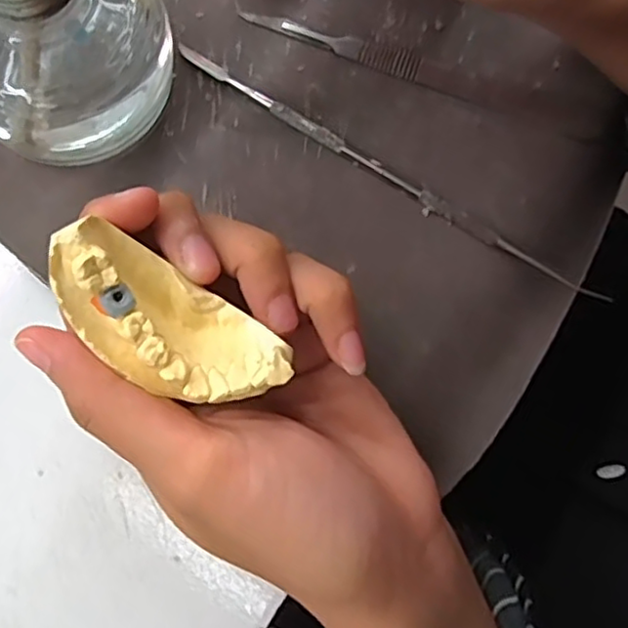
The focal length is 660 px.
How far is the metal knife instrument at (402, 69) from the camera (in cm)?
25.0
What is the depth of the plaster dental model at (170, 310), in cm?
16.4
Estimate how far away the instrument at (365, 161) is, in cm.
23.8
